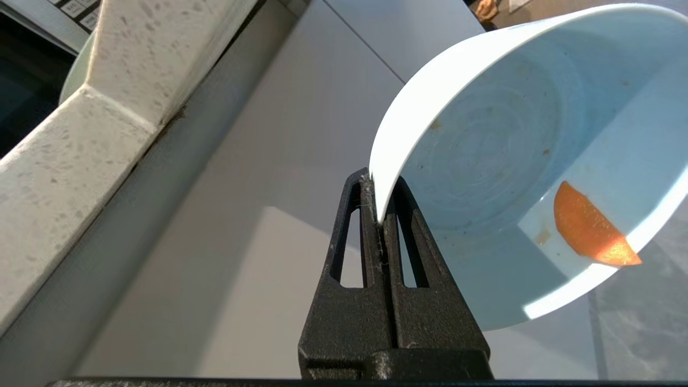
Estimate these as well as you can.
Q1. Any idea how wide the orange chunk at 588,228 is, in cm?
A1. Roughly 2 centimeters.

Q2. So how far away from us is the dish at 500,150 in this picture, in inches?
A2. I'd estimate 7 inches.

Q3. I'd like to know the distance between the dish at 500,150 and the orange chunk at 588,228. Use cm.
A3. Close to 5 centimeters.

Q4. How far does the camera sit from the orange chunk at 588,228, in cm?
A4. The camera is 16 centimeters from the orange chunk at 588,228.

